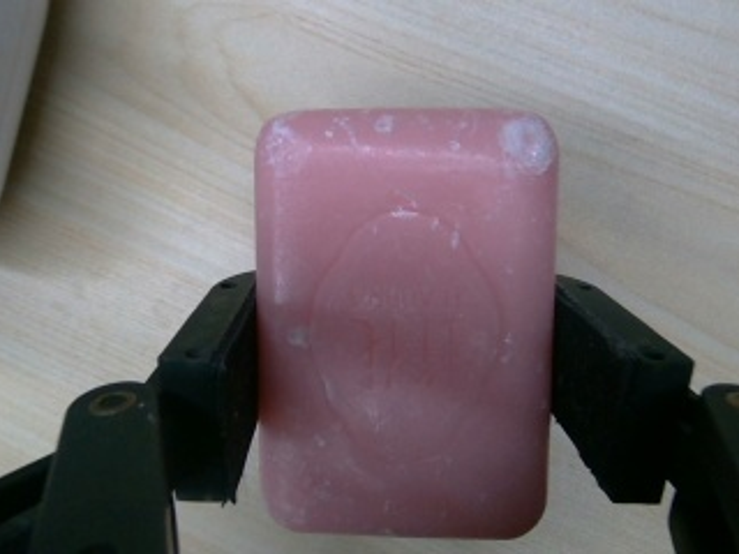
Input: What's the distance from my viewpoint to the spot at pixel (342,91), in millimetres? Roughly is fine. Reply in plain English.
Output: The depth is 140 mm.
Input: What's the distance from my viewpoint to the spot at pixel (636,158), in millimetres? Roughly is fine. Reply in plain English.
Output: The depth is 133 mm.
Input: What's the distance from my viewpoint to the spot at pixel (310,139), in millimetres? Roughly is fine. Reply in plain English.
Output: The depth is 75 mm.
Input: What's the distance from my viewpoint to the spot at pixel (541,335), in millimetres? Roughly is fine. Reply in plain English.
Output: The depth is 80 mm.
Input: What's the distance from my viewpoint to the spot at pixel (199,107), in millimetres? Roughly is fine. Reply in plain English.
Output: The depth is 145 mm.
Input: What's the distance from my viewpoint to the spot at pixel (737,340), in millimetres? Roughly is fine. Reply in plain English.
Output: The depth is 135 mm.
